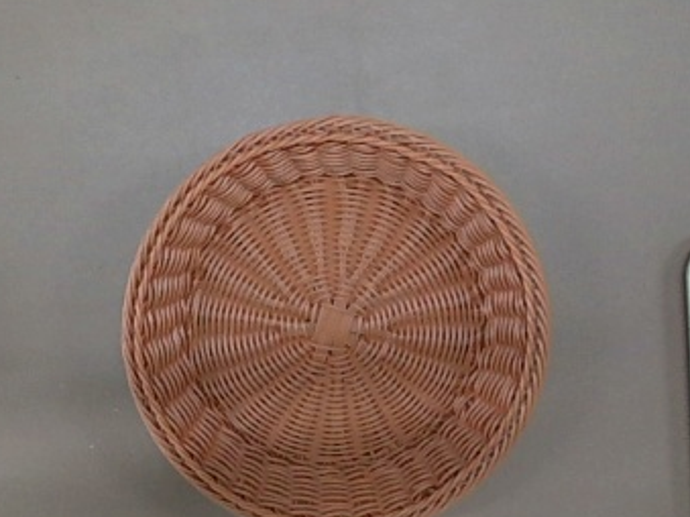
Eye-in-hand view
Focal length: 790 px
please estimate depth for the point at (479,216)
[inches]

21.6 in.

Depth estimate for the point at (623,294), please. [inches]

23.8 in.

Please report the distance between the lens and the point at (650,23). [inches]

23.3 in.

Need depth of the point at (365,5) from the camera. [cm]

58.3 cm.

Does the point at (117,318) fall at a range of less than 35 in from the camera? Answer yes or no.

Yes.

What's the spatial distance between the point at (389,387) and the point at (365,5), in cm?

27.8 cm.

